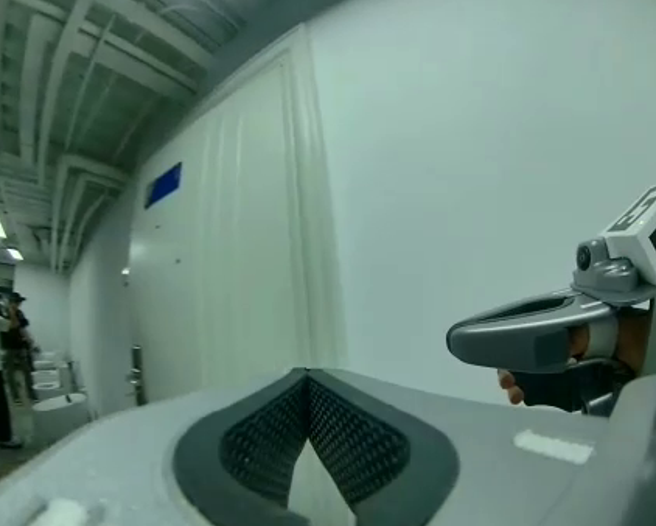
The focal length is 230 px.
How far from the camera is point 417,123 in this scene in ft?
1.243

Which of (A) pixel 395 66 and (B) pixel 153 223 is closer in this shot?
(A) pixel 395 66

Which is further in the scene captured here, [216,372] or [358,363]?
[216,372]

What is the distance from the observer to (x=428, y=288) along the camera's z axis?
0.355m

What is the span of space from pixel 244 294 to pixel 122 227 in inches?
53.52

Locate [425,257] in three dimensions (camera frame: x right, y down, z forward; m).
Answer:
(0.154, -0.008, 0.361)

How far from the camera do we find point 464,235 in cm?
33.8

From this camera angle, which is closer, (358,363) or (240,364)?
(358,363)

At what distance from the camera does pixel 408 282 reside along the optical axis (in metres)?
0.370

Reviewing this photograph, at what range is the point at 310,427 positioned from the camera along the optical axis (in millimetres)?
97

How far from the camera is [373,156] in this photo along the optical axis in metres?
0.413

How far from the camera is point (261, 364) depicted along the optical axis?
1.557 feet

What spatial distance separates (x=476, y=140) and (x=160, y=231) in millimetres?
940

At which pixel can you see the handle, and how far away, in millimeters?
[137, 374], 723 millimeters

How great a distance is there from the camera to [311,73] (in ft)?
1.632

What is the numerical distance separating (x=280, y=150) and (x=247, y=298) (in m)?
0.356

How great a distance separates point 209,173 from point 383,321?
24.78 inches

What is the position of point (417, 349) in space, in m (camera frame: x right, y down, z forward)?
(0.141, 0.135, 0.351)
